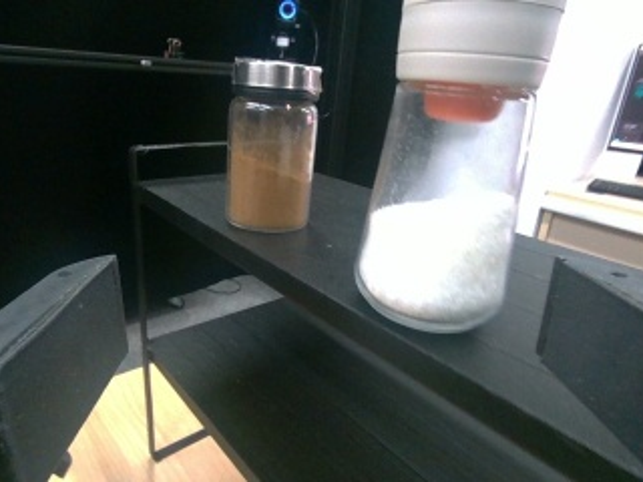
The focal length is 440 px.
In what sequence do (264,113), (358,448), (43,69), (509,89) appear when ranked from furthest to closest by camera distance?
(43,69) → (358,448) → (264,113) → (509,89)

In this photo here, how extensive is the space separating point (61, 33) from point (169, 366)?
104.3 centimetres

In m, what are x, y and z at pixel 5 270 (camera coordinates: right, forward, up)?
(-0.860, 1.120, -0.079)

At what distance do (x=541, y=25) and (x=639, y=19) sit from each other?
1629 millimetres

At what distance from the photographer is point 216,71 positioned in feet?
4.257

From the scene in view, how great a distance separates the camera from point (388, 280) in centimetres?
19.9

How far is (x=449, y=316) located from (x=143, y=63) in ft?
4.028

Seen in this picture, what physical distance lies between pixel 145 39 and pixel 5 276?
29.83 inches

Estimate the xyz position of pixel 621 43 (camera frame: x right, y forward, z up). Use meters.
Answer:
(0.904, 1.379, 0.599)

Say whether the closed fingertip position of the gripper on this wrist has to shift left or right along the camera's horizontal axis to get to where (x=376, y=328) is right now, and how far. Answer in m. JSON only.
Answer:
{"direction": "right", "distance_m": 0.023}

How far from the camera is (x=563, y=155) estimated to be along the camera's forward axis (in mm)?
1396

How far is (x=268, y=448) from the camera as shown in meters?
0.310

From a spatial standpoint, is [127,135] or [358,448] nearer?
[358,448]

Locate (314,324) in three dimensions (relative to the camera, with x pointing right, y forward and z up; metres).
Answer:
(-0.009, 0.473, -0.090)

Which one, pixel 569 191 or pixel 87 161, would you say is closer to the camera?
pixel 87 161

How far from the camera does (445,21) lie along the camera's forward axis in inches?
6.57

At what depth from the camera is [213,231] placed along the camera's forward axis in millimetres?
293

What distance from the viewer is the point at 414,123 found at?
186 mm

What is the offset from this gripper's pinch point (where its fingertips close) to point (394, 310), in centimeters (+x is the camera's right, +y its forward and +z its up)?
(3.1, 8.6, -2.2)

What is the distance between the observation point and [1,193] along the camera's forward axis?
105.4cm

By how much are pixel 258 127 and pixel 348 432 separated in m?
0.234

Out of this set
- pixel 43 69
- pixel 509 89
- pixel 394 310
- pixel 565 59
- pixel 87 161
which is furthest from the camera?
pixel 565 59

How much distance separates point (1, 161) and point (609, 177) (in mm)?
1893

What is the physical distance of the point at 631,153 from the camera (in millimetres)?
1527

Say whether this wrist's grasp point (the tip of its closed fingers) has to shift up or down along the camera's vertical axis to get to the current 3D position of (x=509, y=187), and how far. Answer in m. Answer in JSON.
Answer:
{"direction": "up", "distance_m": 0.031}

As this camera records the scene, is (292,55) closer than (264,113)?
No

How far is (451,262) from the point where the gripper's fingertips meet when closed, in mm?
92
